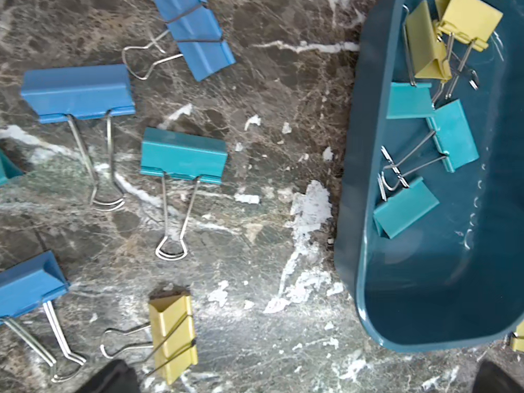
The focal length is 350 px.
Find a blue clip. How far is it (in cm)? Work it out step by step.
Pixel: (449, 124)
Endpoints: (441, 106), (464, 164)
Apparent size = √((464 − 441)² + (164 − 106)²) = 62 px
Actual size ≈ 4.9 cm
Depth = focal length × actual size / apparent size = 350 × 4.9 / 62 = 27.7 cm
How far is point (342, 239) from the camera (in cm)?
24.7
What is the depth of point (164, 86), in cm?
22.1
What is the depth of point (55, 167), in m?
0.210
